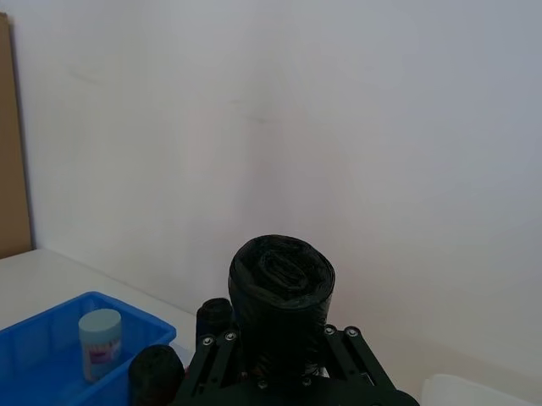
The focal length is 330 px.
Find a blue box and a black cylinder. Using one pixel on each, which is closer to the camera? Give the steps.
Blue box: pixel (40, 347), depth ≈ 44.5 cm
Black cylinder: pixel (281, 278), depth ≈ 12.1 cm
Depths: 12.1 < 44.5
Closer: black cylinder
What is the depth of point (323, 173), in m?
0.436
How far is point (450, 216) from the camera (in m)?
0.375
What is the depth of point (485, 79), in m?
0.335
